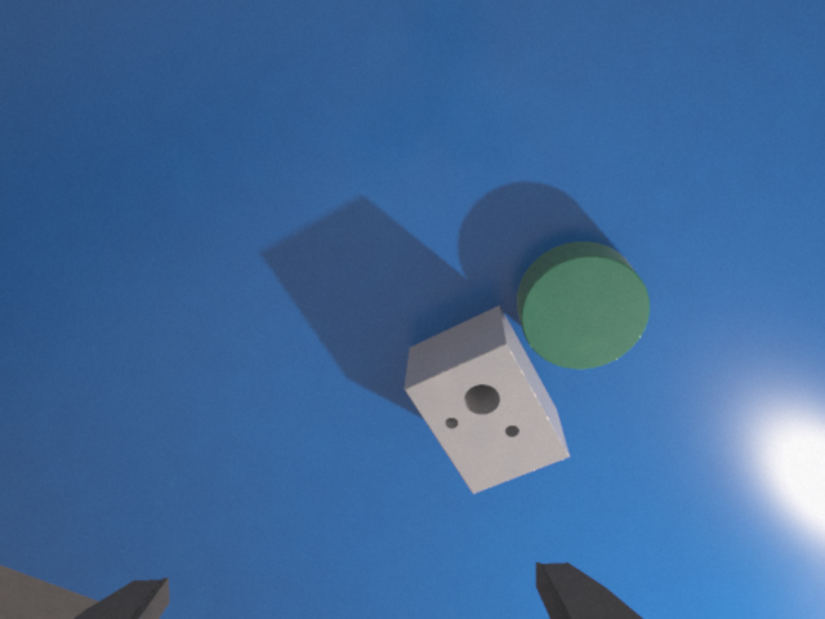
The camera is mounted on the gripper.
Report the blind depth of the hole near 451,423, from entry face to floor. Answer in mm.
6 millimeters
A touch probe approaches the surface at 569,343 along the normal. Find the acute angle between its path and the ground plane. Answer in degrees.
90 degrees
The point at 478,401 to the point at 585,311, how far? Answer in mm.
69 millimeters
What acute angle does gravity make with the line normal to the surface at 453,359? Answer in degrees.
89 degrees
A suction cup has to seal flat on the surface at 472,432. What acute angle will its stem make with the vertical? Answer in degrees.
0 degrees
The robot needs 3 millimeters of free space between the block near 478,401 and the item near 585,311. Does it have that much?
yes
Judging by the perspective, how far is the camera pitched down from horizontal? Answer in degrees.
65 degrees
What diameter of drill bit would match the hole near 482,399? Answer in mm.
17 millimeters
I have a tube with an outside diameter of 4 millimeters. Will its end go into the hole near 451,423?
yes
